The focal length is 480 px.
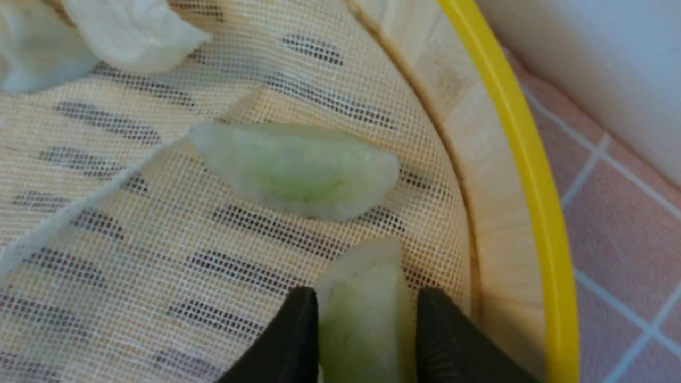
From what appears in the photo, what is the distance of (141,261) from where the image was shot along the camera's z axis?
0.122 m

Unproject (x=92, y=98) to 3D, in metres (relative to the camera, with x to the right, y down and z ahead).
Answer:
(-0.068, -0.027, 0.128)

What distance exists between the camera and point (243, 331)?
121 millimetres

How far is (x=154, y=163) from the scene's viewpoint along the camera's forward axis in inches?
4.95

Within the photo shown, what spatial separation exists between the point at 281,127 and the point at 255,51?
2.3 centimetres

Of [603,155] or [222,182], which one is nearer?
[222,182]

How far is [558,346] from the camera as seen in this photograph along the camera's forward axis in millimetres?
94

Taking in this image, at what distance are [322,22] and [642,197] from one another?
0.123 metres

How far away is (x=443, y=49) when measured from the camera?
4.40 inches

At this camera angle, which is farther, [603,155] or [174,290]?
[603,155]

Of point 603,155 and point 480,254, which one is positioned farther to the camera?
point 603,155

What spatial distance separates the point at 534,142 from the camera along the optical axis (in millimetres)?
92

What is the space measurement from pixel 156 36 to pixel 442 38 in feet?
0.229

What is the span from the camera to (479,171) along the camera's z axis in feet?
0.382

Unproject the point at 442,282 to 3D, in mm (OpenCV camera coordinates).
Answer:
(23, 21, 121)

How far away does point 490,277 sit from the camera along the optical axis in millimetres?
118

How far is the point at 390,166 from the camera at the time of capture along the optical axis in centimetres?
11.8

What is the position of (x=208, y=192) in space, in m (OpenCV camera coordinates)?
(-0.037, -0.002, 0.125)

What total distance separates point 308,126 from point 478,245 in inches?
2.09

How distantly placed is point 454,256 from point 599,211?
0.072 meters

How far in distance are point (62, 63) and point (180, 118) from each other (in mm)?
32
